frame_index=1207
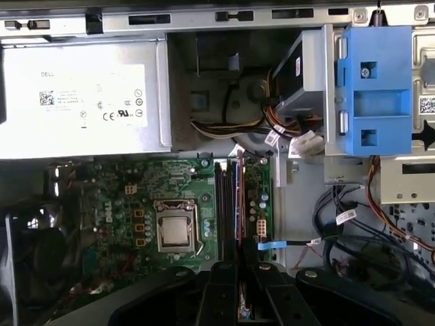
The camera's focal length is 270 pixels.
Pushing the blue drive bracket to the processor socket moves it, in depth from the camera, farther
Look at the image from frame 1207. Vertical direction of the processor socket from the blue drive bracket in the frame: down
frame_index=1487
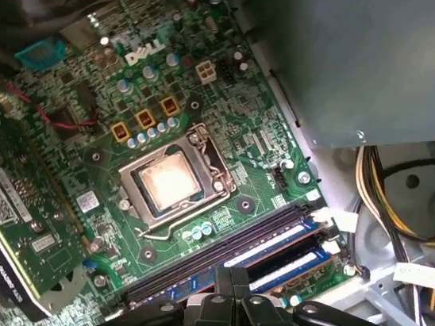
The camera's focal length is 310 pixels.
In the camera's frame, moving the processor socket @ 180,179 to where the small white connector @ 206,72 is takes 1.7 cm to the right, 6.7 cm up and 1.2 cm back.
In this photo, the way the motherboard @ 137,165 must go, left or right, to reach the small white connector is right.
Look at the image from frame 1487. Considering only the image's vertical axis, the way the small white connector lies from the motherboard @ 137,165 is up.
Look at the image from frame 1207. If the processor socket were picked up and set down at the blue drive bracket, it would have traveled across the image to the right.
